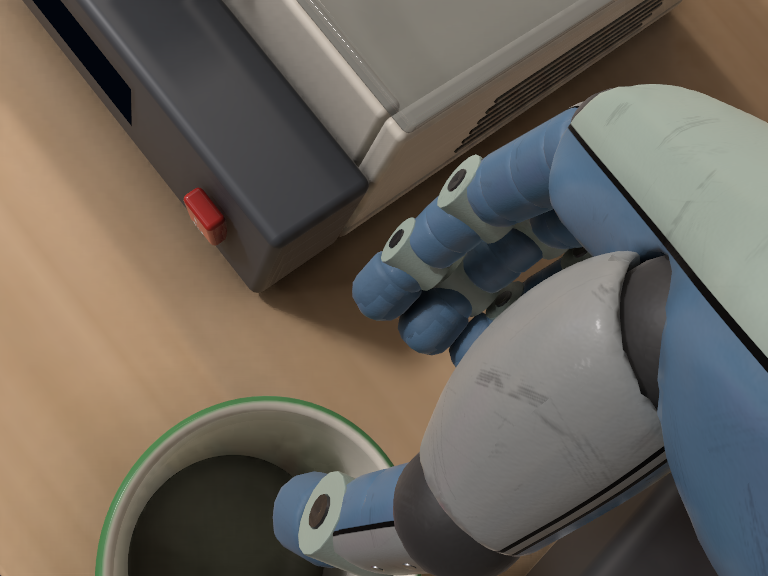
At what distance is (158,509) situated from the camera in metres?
0.257

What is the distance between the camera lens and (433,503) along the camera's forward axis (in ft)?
0.305

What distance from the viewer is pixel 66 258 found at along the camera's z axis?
28.2 centimetres

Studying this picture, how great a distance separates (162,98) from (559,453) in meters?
0.212

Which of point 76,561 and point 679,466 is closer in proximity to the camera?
point 679,466

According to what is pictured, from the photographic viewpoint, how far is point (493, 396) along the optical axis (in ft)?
0.270

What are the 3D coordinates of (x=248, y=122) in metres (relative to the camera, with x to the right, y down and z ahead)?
(-0.047, -0.057, 0.256)

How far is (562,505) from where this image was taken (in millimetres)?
82

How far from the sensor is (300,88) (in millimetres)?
266

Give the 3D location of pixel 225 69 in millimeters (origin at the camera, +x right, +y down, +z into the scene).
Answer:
(-56, -77, 259)

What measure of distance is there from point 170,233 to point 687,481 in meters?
0.259

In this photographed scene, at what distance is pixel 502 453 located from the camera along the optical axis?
0.269 ft

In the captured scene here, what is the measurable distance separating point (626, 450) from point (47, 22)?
0.295 meters

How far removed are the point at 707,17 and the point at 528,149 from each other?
377mm

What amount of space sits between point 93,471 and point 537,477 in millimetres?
221

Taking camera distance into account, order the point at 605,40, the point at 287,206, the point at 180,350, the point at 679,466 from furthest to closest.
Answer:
the point at 605,40, the point at 180,350, the point at 287,206, the point at 679,466

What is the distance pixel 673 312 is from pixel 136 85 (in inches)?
9.09

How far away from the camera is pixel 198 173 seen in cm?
26.0

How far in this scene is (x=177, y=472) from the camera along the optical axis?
0.262 metres

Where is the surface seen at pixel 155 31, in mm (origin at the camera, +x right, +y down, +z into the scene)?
(-79, -89, 256)

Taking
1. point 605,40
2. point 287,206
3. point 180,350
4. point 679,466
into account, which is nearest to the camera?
point 679,466

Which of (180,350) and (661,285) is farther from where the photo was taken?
(180,350)
